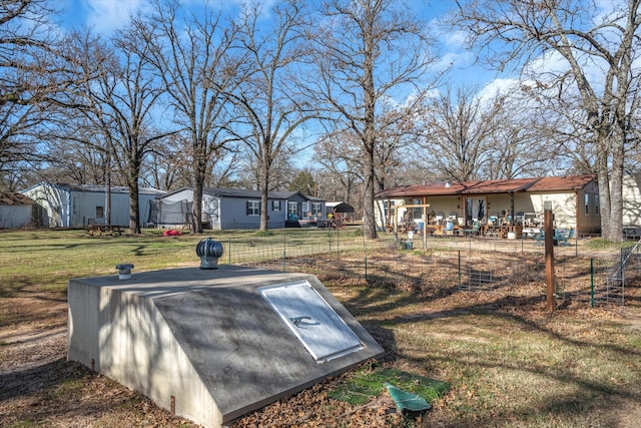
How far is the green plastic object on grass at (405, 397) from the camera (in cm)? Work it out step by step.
Edges: (386, 389), (431, 407)
Real size ≈ 40.1 cm
Size in pixels = sqrt((431 - 386)^2 + (407 - 389)^2) = 48 px
Focal length ≈ 440 px
Distance = focal length * real size / size in pixels = 440 * 40.1 / 48 = 367.6 cm
